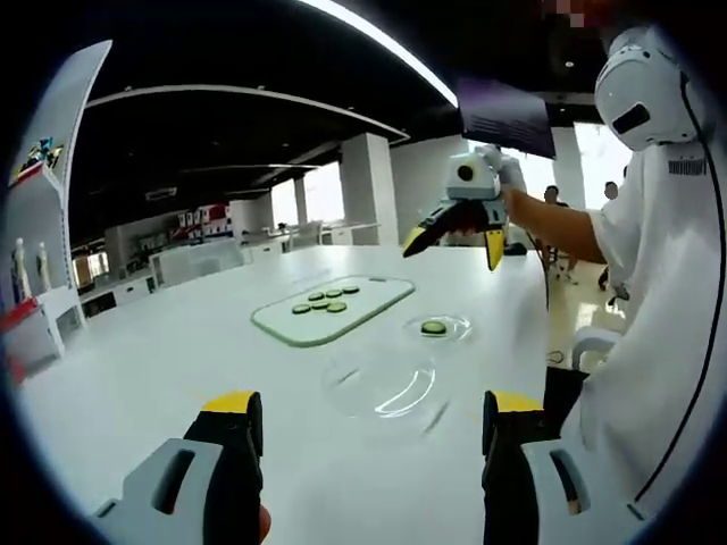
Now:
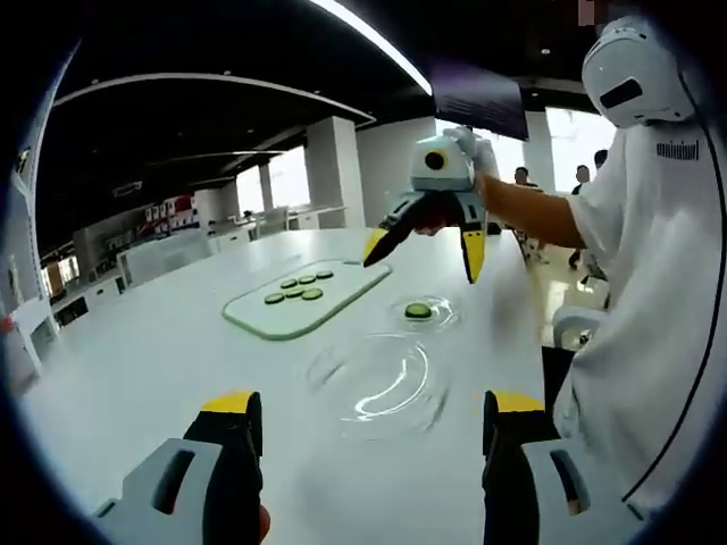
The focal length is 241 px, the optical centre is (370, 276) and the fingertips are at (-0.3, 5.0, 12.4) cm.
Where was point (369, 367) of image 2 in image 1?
[380, 375]
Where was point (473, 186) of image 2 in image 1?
[498, 196]
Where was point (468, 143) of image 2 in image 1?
[494, 158]
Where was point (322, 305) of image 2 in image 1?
[345, 318]
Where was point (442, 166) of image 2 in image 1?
[471, 177]
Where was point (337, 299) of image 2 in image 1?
[360, 312]
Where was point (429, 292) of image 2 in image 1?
[447, 311]
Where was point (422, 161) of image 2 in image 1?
[454, 173]
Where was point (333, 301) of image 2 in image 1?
[356, 314]
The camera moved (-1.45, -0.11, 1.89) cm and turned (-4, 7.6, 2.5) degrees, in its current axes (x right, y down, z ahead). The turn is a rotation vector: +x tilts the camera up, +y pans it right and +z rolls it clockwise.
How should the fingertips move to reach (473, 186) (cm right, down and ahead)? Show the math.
Same point in image 1: (498, 196)
Lens distortion: too large to triangulate
Depth by eye ≈ 26.3 cm
Right of the camera ≈ 12.6 cm
Down from the camera ≈ -11.1 cm
From the fingertips = (right, down, depth) − fingertips = (12.6, -11.1, 26.3) − (-0.3, 5.0, 12.4) = (12.9, -16.1, 13.9) cm
If I closed now, would that point be between the fingertips? no
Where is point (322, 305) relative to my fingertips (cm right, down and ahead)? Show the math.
Same point in image 1: (345, 318)
Lens distortion: small
Without the rotation = (345, 318) rotated by (4, -7.6, -2.5) degrees = (314, 303)
Shift in x = 314 − 322 = -8 px, too small to triangulate
Depth by eye ≈ 32.0 cm
Right of the camera ≈ -6.6 cm
Down from the camera ≈ 4.0 cm
From the fingertips = (right, down, depth) − fingertips = (-6.6, 4.0, 32.0) − (-0.3, 5.0, 12.4) = (-6.3, -1.0, 19.6) cm
If I closed now, would that point be between the fingertips? no
